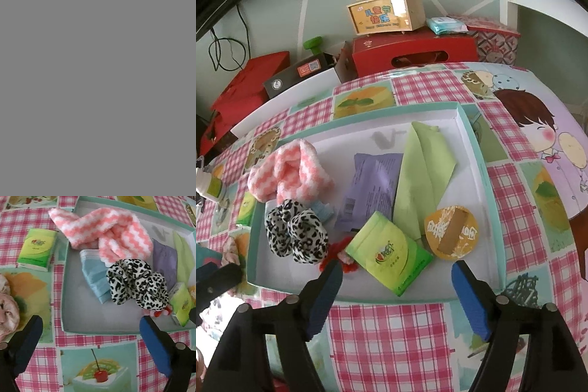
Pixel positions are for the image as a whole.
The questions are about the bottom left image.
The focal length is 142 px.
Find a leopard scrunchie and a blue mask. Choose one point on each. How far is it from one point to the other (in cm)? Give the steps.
Leopard scrunchie: pixel (137, 286), depth ≈ 17.7 cm
Blue mask: pixel (93, 280), depth ≈ 19.0 cm
Offset across the image ≈ 5.7 cm
Depth offset = 19.0 - 17.7 = 1.3 cm
Distance = sqrt(offset across the image^2 + depth offset^2) = sqrt(5.7^2 + 1.3^2) = 5.8 cm
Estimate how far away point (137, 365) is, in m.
0.185
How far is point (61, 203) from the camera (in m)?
0.254
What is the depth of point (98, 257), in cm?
20.1
